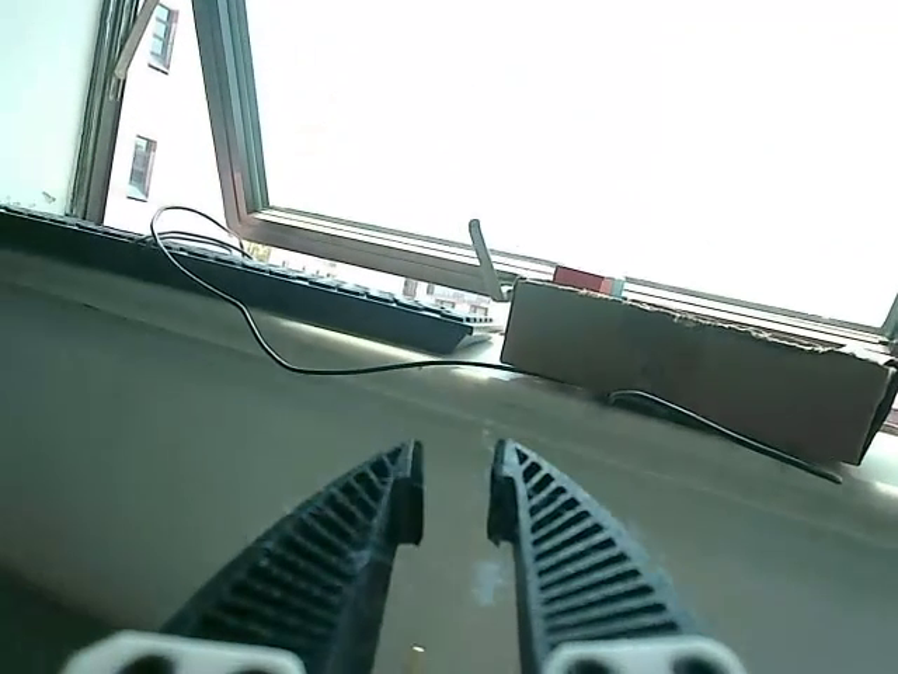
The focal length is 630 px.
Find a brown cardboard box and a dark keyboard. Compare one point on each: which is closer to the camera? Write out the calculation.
Brown cardboard box: at (815, 400), depth ≈ 28.1 cm
Dark keyboard: at (329, 302), depth ≈ 37.7 cm
Depths: 28.1 < 37.7
Closer to the camera: brown cardboard box
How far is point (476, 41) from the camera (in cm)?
64.4
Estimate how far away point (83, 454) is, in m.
0.48
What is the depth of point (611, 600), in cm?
8.5
